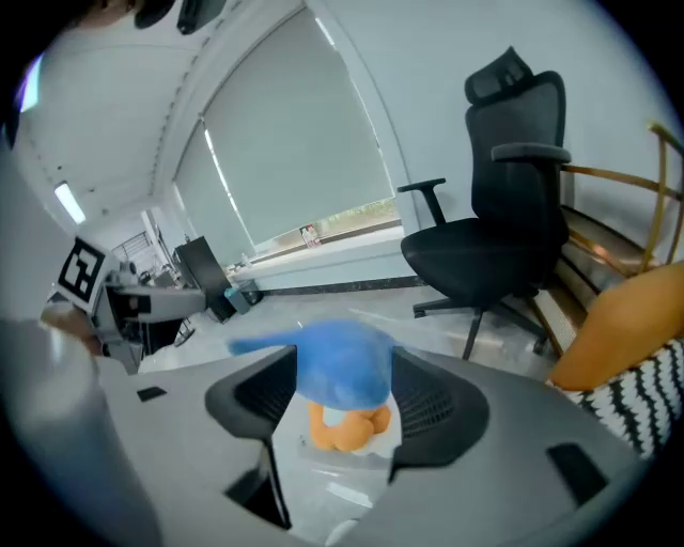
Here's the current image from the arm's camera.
Find which of the spot at pixel x=393, y=256 and the spot at pixel x=250, y=259 lies farther from the camera. It would be the spot at pixel x=250, y=259.
Going by depth from the camera, is the spot at pixel x=417, y=279 the nearer one relative to the spot at pixel x=338, y=270? Answer yes or no. Yes.
Length of the straight line joining the spot at pixel x=393, y=256 and the spot at pixel x=319, y=198? No need to be exact. That's roughly 0.7 meters.
Work out which of the spot at pixel x=319, y=198 and the spot at pixel x=270, y=318 is closer to the camera. The spot at pixel x=319, y=198 is in front.
What depth would a depth sensor at the camera report for the spot at pixel x=305, y=283? No need to be exact. It's roughly 1.5 meters from the lens.
Length of the straight line joining the spot at pixel x=270, y=318 and the spot at pixel x=250, y=259? No need to be exact. About 1.0 meters, straight-line.
